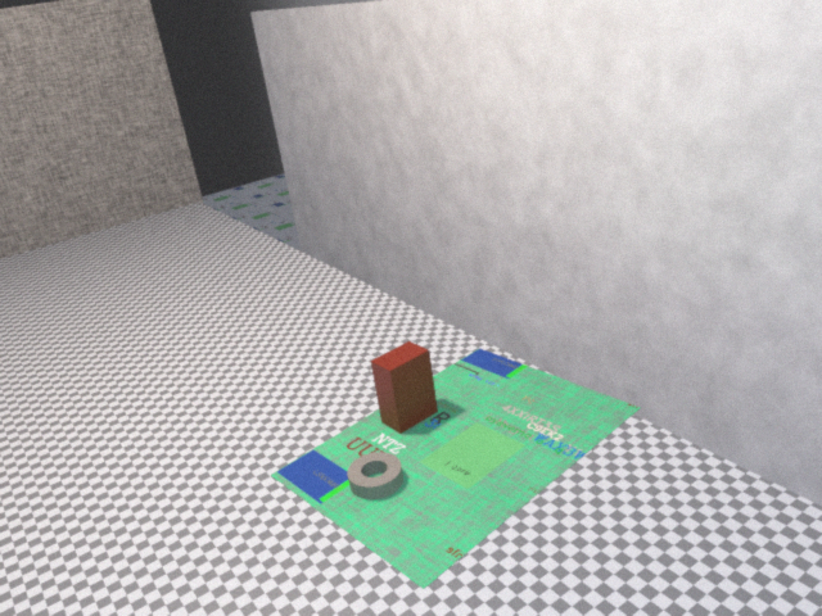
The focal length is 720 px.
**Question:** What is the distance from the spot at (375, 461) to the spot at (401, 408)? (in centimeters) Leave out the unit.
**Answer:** 9

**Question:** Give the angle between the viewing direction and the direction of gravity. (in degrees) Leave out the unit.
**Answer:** 65

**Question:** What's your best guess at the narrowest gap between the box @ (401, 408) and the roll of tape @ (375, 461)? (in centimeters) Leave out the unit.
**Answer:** 6

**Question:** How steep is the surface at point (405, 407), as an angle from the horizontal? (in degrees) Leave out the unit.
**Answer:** 90

